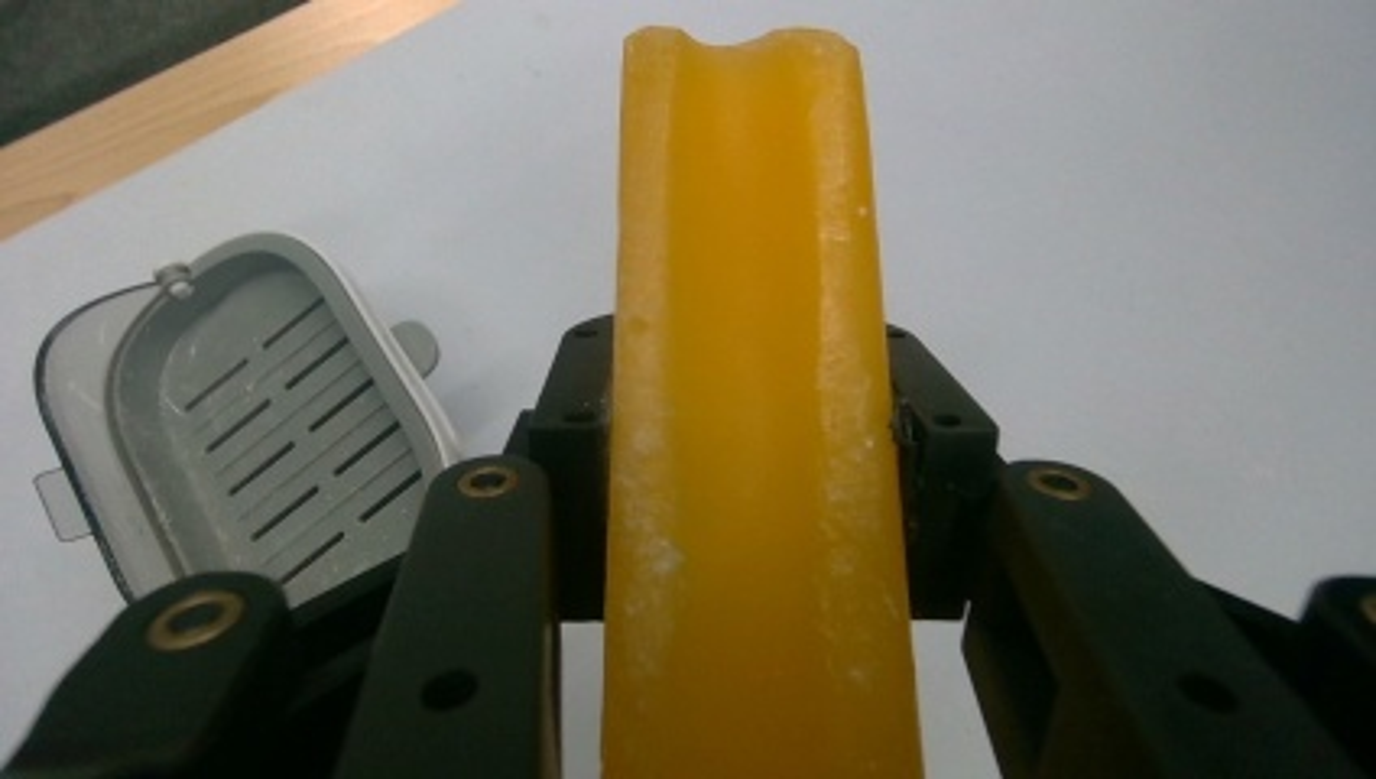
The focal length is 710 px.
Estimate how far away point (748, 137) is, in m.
0.093
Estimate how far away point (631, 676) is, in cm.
7.2
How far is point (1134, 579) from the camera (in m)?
0.061
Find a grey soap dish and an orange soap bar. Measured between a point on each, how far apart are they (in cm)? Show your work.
Grey soap dish: at (251, 430), depth ≈ 21.1 cm
Orange soap bar: at (757, 592), depth ≈ 7.4 cm
Offset across the image ≈ 13.9 cm
Depth offset = 21.1 - 7.4 = 13.7 cm
Total distance = sqrt(offset across the image^2 + depth offset^2) = sqrt(13.9^2 + 13.7^2) = 19.5 cm
